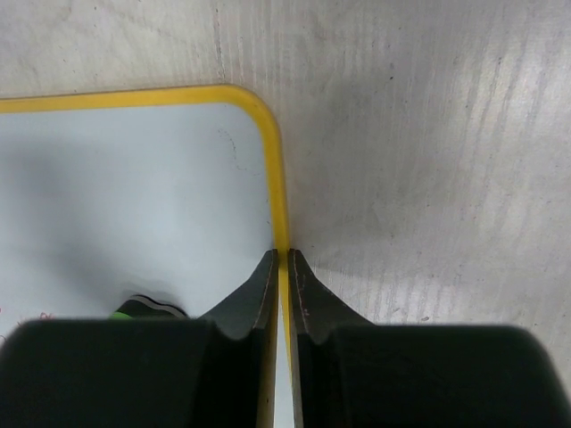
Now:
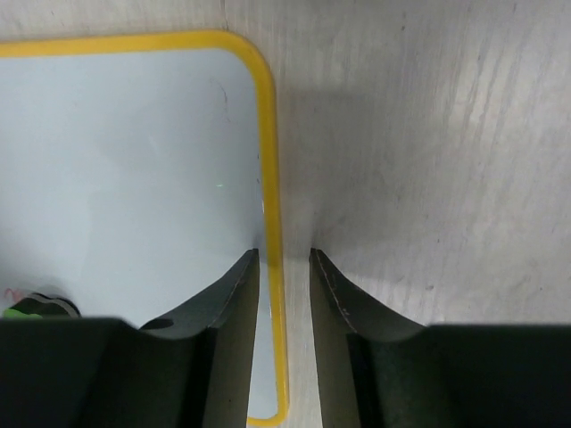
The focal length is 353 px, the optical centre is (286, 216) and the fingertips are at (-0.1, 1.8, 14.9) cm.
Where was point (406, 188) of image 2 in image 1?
[399, 226]
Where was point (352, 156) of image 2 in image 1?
[347, 195]
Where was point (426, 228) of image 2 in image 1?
[420, 263]
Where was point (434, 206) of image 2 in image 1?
[427, 244]
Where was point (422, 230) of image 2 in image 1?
[415, 264]
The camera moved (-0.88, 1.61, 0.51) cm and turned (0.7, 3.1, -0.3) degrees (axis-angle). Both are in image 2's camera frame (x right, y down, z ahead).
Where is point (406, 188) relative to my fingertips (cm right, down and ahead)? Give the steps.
In image 1: (399, 226)
Lens distortion: small
With the camera's turn undone = (399, 226) rotated by (-0.7, -3.1, 0.3) degrees = (378, 231)
Shift in y = 231 − 188 = 43 px
Pixels from centre = 231 − 216 = 15 px
Depth = (focal length × move down − pixels from centre × move ahead) ÷ shift = (353 × 1.61 − 15 × 0.51) ÷ 43 = (568.33 − 7.65) ÷ 43 = 560.68 ÷ 43 = 13.0 cm
Right of the camera = (x − centre x) × depth ÷ focal length = (406 − 286) × 13.0 ÷ 353 = 4.4 cm
Down from the camera = (y − centre y) × depth ÷ focal length = (188 − 216) × 13.0 ÷ 353 = -1.0 cm
Offset = (right, down, depth) − fingertips = (4.4, -1.0, 13.0) − (-0.1, 1.8, 14.9) = (4.5, -2.8, -1.9) cm
Between the fingers? no
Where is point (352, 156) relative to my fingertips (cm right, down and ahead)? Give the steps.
In image 1: (347, 195)
Lens distortion: small
With the camera's turn undone = (347, 195) rotated by (-0.7, -3.1, 0.3) degrees = (328, 200)
Shift in y = 200 − 156 = 44 px
Pixels from centre = 200 − 216 = -16 px
Depth = (focal length × move down − pixels from centre × move ahead) ÷ shift = (353 × 1.61 − (-16) × 0.51) ÷ 44 = (568.33 − (-8.16)) ÷ 44 = 576.49 ÷ 44 = 13.1 cm
Right of the camera = (x − centre x) × depth ÷ focal length = (352 − 286) × 13.1 ÷ 353 = 2.4 cm
Down from the camera = (y − centre y) × depth ÷ focal length = (156 − 216) × 13.1 ÷ 353 = -2.2 cm
Offset = (right, down, depth) − fingertips = (2.4, -2.2, 13.1) − (-0.1, 1.8, 14.9) = (2.5, -4.0, -1.8) cm
Between the fingers? no
